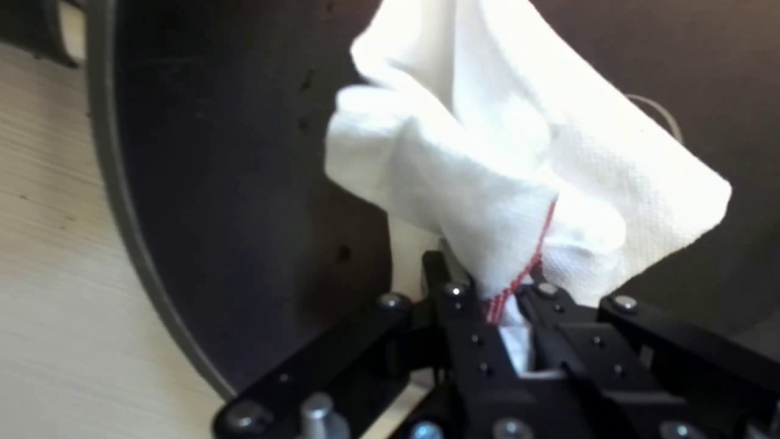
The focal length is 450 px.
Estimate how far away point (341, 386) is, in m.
0.092
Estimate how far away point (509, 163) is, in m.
0.133
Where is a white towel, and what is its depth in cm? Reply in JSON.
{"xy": [489, 139], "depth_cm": 13.6}
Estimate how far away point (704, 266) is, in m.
0.189
